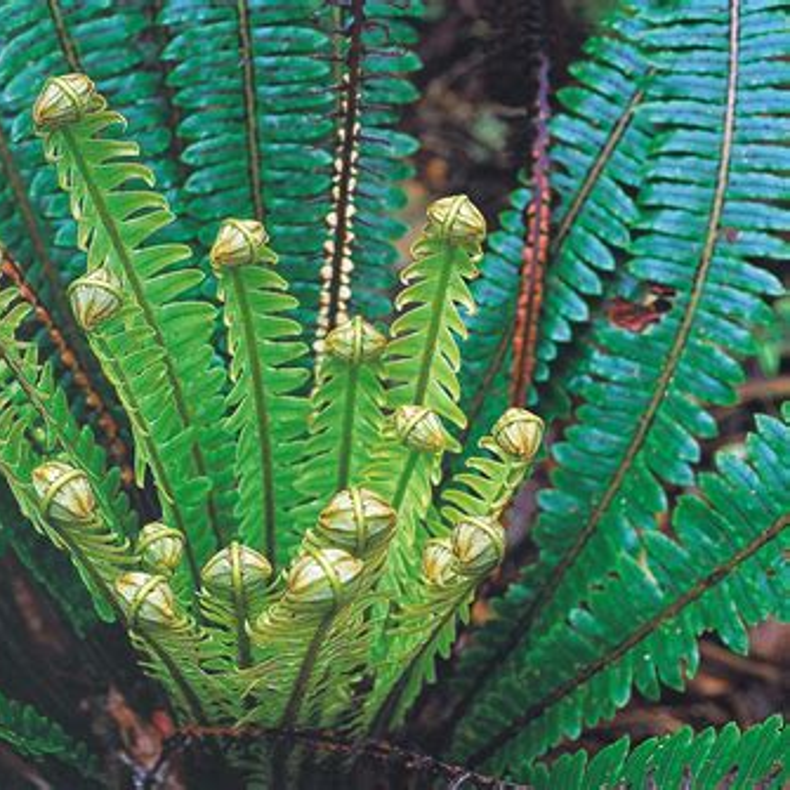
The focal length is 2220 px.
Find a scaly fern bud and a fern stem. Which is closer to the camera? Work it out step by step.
Scaly fern bud: at (357, 522), depth: about 77.0 cm
Fern stem: at (149, 317), depth: about 88.7 cm
Depths: 77.0 < 88.7
Closer: scaly fern bud
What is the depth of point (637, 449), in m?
1.011
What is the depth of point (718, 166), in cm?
101.0
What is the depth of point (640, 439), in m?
1.010
